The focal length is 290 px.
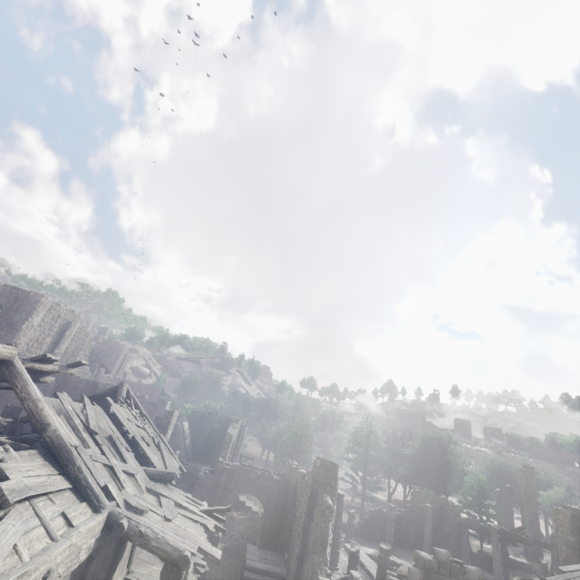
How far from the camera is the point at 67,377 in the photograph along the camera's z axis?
24.2 meters

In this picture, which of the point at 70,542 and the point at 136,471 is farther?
the point at 136,471

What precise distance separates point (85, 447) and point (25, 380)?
103 inches

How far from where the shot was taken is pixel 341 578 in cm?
1037

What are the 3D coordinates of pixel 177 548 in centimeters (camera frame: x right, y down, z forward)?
(-299, 686, 769)

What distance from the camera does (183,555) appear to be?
753 cm

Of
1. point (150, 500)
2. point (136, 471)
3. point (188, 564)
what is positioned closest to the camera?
point (188, 564)

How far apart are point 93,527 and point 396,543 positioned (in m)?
30.2

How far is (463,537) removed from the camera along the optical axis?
2547 cm

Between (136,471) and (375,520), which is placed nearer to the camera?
(136,471)

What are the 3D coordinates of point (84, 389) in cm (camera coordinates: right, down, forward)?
(-1691, 818, 2389)

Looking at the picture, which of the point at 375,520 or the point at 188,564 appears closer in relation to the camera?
the point at 188,564

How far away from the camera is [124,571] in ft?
34.6

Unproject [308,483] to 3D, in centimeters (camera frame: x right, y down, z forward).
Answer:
(101, 1051, 1576)

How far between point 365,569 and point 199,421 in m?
28.4

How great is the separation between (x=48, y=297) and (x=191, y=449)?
25904mm

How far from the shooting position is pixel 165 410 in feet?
120

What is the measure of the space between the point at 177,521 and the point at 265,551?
13.7 meters

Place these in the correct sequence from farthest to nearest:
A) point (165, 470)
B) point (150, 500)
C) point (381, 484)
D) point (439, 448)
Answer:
point (381, 484), point (439, 448), point (165, 470), point (150, 500)

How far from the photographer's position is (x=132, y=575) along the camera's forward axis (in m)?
10.8

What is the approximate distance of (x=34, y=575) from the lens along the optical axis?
5059 mm

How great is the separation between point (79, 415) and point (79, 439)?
1.17 meters

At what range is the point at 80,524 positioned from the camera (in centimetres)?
662
